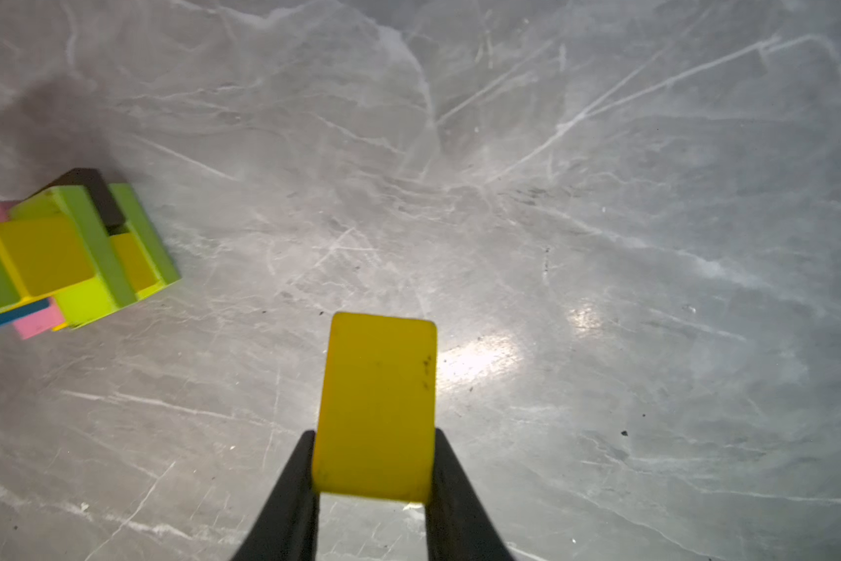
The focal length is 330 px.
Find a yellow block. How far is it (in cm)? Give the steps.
Position in the image: (374, 443)
Opposite edges: (321, 401), (434, 412)
Span in the image = sqrt((434 - 321)^2 + (412 - 401)^2) = 114 px
Real span ≈ 2.8 cm
Distance from the camera = focal length * real span / span in the image = 330 * 2.8 / 114 = 8.1 cm
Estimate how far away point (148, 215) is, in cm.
19.8
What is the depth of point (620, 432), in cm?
19.7
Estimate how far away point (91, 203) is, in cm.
16.6
